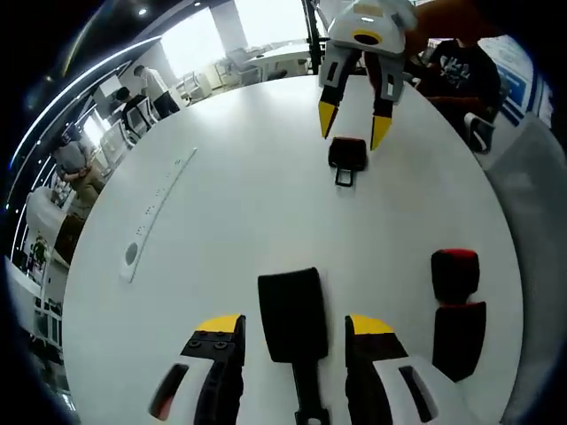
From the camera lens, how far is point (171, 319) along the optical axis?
0.514 feet

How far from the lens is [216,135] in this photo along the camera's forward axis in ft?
1.092

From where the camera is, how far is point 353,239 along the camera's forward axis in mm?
174

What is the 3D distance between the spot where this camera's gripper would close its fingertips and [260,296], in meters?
0.034

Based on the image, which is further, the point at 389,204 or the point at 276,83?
the point at 276,83

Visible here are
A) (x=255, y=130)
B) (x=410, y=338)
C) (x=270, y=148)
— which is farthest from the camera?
(x=255, y=130)

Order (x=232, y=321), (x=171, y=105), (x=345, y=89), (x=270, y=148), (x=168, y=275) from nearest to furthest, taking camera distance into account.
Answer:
(x=232, y=321) → (x=168, y=275) → (x=270, y=148) → (x=345, y=89) → (x=171, y=105)

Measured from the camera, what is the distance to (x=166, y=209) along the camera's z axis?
9.58 inches

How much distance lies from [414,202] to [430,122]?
25.0 centimetres

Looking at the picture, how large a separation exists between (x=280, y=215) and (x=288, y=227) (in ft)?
0.058

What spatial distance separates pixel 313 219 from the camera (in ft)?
0.633

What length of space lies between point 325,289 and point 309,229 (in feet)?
0.202

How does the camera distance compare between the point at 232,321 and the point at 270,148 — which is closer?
the point at 232,321

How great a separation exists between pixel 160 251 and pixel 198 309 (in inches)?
4.11

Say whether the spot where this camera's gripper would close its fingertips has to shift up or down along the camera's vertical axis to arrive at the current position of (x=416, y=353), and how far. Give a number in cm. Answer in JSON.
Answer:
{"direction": "down", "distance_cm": 5.2}

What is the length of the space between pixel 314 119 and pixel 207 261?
0.952 ft

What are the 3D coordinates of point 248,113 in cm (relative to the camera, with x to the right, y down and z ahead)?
(-10.1, -25.4, 36.2)

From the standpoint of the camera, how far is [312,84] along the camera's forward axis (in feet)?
1.384

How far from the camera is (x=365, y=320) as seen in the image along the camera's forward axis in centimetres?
8.8

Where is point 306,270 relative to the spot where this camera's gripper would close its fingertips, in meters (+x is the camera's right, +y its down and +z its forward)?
(0.006, -0.025, 0.024)

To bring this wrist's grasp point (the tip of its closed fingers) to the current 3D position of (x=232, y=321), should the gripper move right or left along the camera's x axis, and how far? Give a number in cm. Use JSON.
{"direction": "left", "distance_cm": 3.6}

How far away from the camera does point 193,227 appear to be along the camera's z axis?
0.702 feet

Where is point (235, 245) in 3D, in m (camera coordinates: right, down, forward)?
(-0.061, 0.021, 0.191)

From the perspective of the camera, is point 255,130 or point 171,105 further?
point 171,105

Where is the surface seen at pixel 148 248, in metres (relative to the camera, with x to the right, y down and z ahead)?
(-0.209, 0.032, 0.212)

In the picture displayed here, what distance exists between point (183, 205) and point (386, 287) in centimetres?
27.1

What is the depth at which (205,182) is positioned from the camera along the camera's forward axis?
0.254 m
